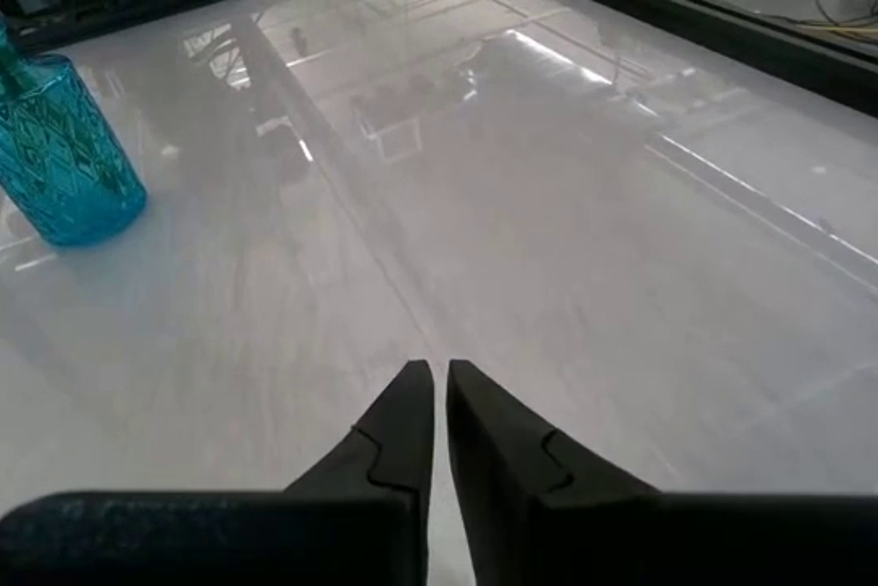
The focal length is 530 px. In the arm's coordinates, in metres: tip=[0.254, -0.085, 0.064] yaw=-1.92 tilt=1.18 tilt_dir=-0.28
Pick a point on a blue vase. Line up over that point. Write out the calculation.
Blue vase: at (20, 111)
Where the gripper would land: (465, 537)
Gap right in the picture ≈ -0.190 m
Gap up in the picture ≈ 0.174 m
Picture right, in the arm's axes = (cos(yaw), sin(yaw)) = (cos(-1.92), sin(-1.92)) = (-0.342, -0.940)
Picture up, in the arm's axes = (-sin(yaw), cos(yaw)) = (0.940, -0.342)
Move = gap right * picture right + gap up * picture up = -0.190 * (-0.342, -0.940) + 0.174 * (0.940, -0.342) = (0.229, 0.119) m
Goal = tip + move = (0.254, -0.085) + (0.229, 0.119) = (0.483, 0.034) m
Distance to move = sqrt(0.229^2 + 0.119^2) = 0.258 m
Lined up already (within 0.02 m)? 0.258 >= 0.02, so no
